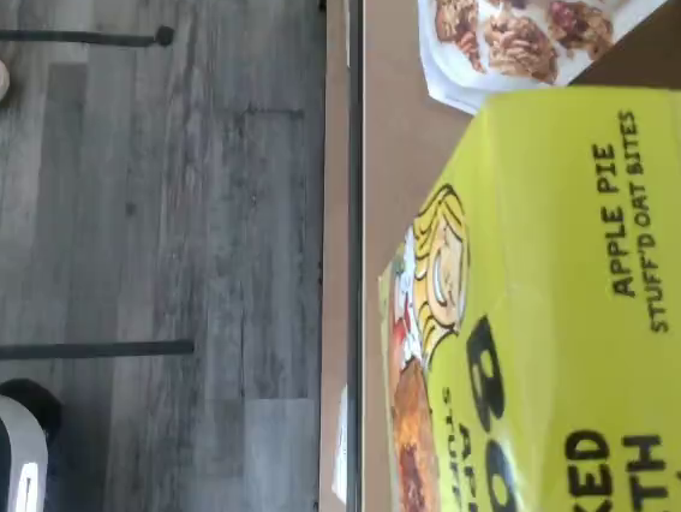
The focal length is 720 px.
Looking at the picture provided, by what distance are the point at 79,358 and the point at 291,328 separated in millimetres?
281

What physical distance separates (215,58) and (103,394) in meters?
0.516

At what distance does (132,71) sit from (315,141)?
0.288 metres

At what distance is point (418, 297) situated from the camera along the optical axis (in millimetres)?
192

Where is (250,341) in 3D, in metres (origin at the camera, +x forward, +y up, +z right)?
(0.995, -0.118, -0.124)

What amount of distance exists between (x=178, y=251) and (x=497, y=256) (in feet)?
3.078

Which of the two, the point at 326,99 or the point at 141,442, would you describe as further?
the point at 326,99

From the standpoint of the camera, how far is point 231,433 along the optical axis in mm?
960

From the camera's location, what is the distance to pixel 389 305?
0.787 feet

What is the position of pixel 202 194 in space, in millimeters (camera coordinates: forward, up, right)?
(1049, 88, -198)

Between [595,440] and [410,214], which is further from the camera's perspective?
[410,214]

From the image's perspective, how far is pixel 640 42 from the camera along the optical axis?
317 mm

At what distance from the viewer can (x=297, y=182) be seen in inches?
41.84

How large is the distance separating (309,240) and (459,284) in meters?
0.896

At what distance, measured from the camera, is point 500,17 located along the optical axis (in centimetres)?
24.1

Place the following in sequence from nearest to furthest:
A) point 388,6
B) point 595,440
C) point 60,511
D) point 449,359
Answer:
point 595,440 < point 449,359 < point 388,6 < point 60,511

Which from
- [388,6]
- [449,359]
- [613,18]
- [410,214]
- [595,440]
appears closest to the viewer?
[595,440]

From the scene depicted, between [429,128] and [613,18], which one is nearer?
[613,18]

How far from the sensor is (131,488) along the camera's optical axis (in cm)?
93.5

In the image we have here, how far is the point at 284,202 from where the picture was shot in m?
1.053

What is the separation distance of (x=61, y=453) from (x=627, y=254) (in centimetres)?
95.5

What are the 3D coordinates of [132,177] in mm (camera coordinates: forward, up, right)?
(1051, 112, -296)

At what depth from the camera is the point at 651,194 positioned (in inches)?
4.67
